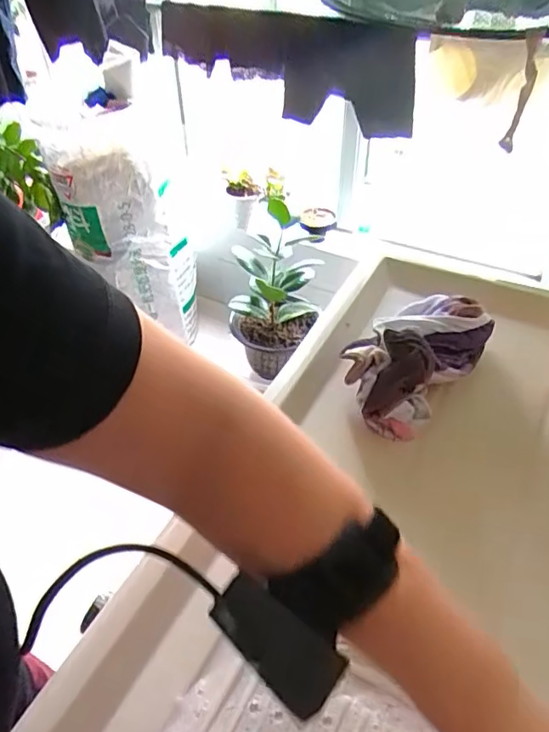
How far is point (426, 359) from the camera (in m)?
0.49
